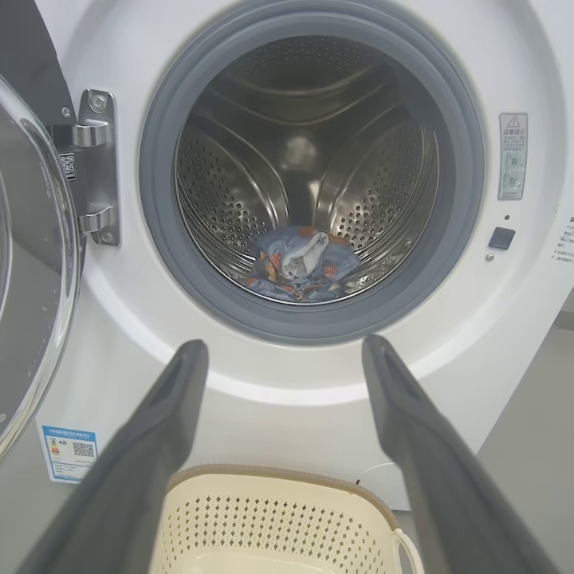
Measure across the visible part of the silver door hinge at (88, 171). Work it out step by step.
True size ≈ 12.8 cm
Edge pixels: (85, 90), (92, 237)
Apparent size = √((92 − 85)² + (237 − 90)²) = 147 px
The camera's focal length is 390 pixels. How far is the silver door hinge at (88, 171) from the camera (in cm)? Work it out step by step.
Distance from the camera = focal length × true size / apparent size = 390 × 12.8 / 147 = 34.0 cm
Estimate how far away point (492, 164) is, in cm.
36.7
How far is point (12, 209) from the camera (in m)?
0.233
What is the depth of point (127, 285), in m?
0.413
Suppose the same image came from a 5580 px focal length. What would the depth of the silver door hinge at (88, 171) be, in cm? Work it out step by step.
Distance from the camera = focal length × true size / apparent size = 5580 × 12.8 / 147 = 485.9 cm
